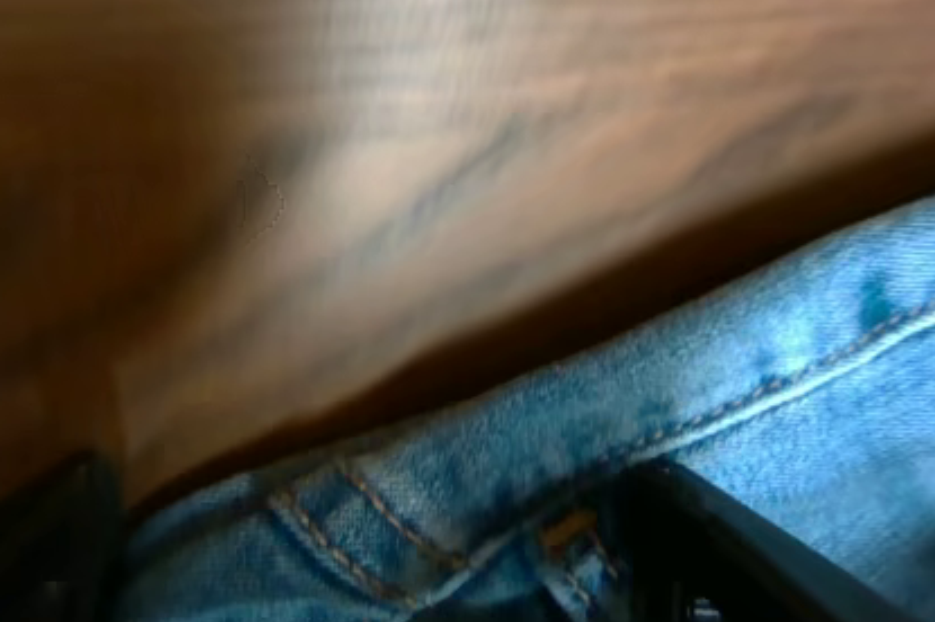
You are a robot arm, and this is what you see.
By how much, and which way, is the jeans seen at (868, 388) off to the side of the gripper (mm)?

right by 73 millimeters

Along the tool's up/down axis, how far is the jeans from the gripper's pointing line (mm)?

up by 4 millimeters

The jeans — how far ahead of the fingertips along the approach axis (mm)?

around 16 millimeters

